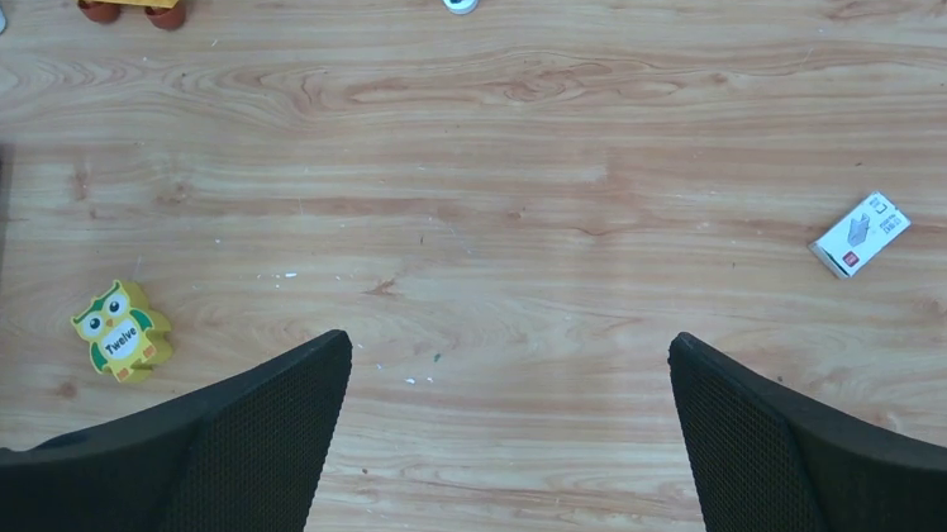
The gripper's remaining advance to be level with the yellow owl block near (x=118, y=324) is 14.9 cm.
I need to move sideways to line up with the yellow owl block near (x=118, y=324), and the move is 30.3 cm to the left.
